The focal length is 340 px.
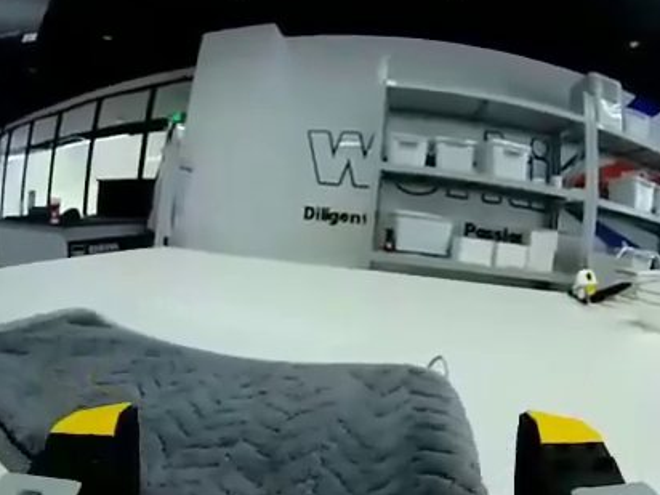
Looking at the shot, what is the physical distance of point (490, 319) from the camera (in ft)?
1.758

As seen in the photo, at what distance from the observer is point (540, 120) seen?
2.044 meters

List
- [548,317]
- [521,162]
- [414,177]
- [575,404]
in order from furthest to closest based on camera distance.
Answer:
[414,177]
[521,162]
[548,317]
[575,404]

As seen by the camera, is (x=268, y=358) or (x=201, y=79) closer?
(x=268, y=358)

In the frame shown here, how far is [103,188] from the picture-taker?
3.511m

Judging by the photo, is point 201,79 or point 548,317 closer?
point 548,317

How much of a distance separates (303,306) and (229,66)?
2.818m

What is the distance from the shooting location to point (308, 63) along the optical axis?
2641 mm

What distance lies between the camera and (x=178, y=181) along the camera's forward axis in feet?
8.390

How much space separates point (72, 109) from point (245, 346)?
5.466 metres

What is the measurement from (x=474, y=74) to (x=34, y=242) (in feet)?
12.053

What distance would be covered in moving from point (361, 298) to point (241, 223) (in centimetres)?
230.1

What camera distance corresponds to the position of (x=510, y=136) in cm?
242.4

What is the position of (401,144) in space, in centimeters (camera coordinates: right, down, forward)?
(47.0, -67.6, 212.6)

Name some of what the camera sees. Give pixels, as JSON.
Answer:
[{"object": "grey towel", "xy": [269, 454]}]

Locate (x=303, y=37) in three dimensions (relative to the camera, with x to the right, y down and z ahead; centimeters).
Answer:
(-22.5, -189.9, 262.7)

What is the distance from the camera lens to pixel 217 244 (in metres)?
2.765

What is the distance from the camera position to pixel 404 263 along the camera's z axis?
2276 millimetres
